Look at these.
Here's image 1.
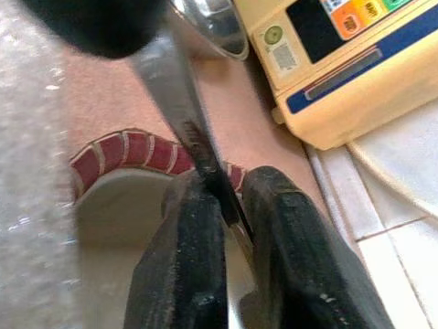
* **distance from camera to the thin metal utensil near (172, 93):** 6.5 cm
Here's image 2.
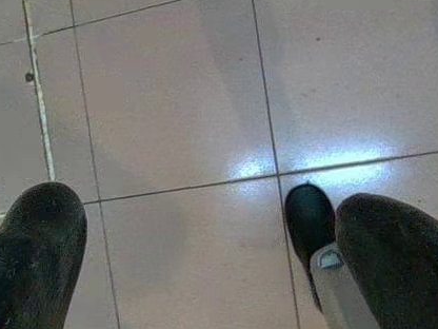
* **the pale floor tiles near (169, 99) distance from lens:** 66.8 cm
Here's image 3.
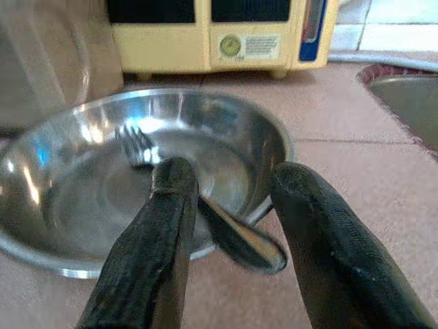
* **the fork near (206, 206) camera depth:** 10.9 cm
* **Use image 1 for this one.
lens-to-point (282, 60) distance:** 36.2 cm
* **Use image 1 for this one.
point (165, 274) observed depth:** 6.0 cm
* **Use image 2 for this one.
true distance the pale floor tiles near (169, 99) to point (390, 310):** 60.8 cm
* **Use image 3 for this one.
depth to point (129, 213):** 15.9 cm
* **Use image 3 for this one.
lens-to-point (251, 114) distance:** 19.1 cm
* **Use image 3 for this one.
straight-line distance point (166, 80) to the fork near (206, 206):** 23.1 cm
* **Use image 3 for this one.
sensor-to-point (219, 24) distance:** 25.5 cm
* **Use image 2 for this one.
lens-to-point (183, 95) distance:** 66.4 cm
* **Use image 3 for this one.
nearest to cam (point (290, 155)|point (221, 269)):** point (221, 269)
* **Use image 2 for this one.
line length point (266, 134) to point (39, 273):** 58.8 cm
